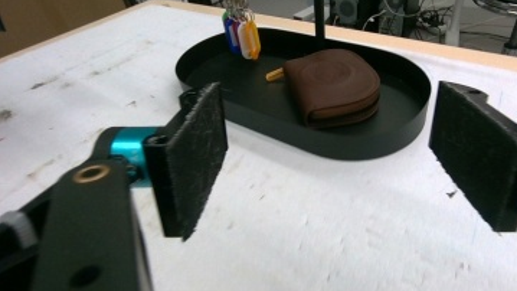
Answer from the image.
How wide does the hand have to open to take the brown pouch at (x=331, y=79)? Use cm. 8.4
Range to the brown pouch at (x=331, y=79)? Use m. 0.315
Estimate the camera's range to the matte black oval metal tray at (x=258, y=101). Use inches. 13.7
